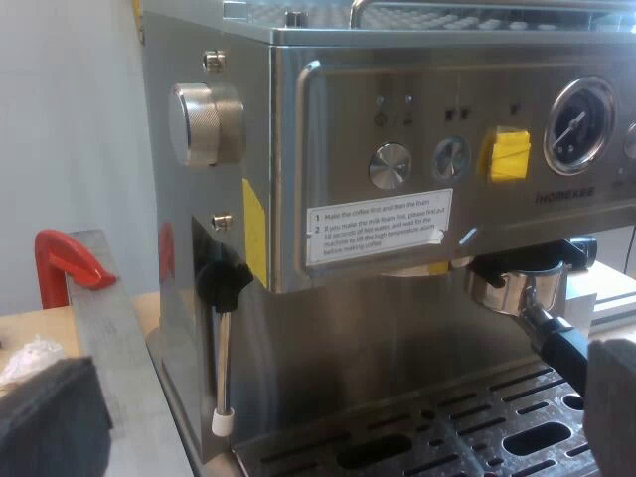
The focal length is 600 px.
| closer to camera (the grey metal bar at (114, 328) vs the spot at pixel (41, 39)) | the grey metal bar at (114, 328) |
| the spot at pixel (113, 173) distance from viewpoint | 113.2 centimetres |
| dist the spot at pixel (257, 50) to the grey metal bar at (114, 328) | 38.7 centimetres |
